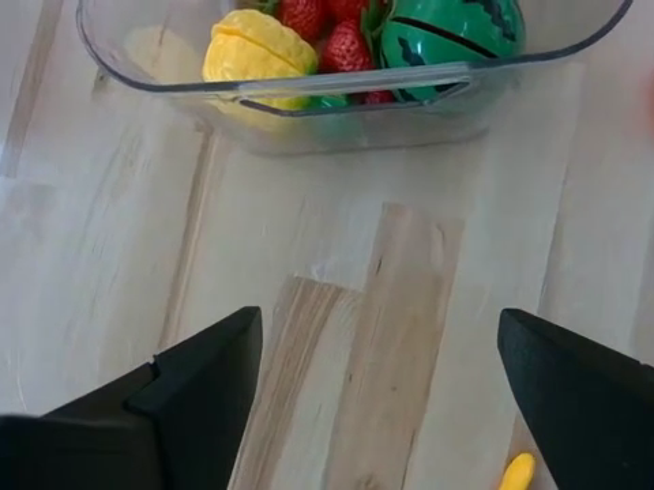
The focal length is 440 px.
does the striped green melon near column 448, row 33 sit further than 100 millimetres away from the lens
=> Yes.
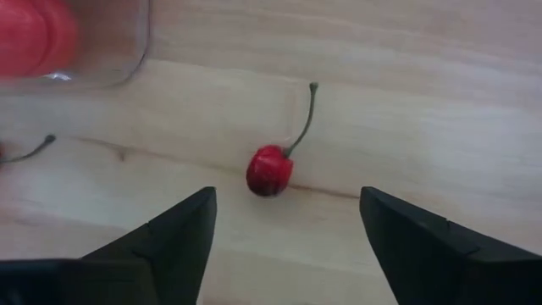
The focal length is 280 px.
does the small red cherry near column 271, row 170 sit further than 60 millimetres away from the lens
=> Yes.
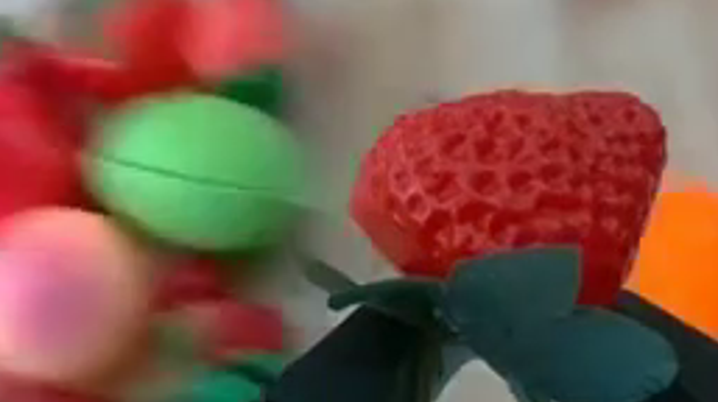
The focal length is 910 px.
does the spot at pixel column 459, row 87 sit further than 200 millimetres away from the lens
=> Yes.
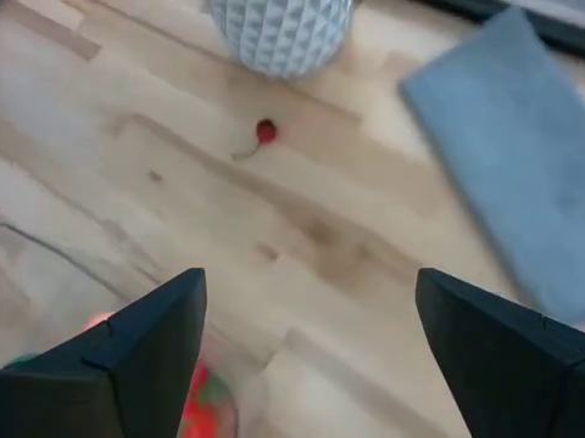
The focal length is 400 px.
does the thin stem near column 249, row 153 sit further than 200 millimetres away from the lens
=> Yes.
